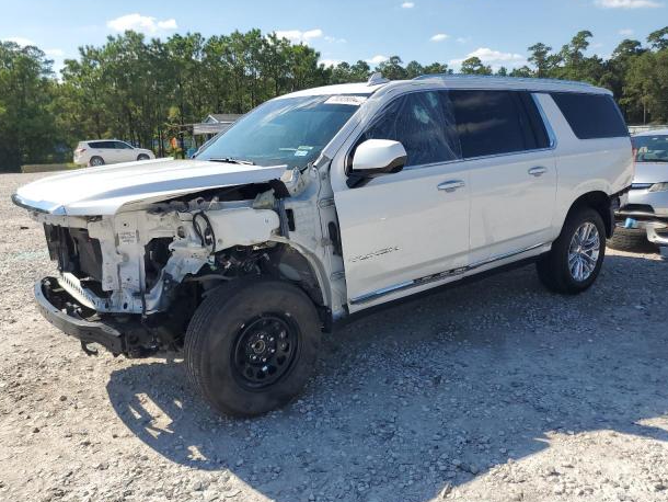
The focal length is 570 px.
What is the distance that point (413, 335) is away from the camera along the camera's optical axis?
4932mm

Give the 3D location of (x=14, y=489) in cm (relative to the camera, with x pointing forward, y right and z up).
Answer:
(299, -168, -125)

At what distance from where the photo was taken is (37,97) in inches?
2100

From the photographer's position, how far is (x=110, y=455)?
3280 mm

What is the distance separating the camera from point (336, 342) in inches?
190

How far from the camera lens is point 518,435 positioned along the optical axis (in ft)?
11.0

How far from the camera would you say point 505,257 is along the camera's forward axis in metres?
4.99

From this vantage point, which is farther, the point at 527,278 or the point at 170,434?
the point at 527,278

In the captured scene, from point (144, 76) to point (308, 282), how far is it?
50.5 metres

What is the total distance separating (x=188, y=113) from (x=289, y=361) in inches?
2112

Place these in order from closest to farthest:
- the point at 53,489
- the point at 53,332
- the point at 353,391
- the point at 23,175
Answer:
1. the point at 53,489
2. the point at 353,391
3. the point at 53,332
4. the point at 23,175

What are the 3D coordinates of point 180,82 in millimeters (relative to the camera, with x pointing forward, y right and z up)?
(51533, -13863, 15145)

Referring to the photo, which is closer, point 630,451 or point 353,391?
point 630,451

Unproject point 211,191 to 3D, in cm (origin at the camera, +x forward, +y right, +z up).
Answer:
(338, -72, 35)

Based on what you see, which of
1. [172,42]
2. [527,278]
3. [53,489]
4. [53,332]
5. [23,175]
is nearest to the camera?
[53,489]

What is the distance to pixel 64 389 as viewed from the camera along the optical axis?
4094 millimetres

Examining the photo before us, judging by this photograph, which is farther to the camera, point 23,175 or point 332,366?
point 23,175

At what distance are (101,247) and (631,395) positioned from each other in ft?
11.7

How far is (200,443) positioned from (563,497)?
6.57ft

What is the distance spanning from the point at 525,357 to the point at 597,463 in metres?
1.43

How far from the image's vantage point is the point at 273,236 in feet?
11.5

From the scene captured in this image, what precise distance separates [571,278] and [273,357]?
344 cm

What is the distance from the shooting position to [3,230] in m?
10.6
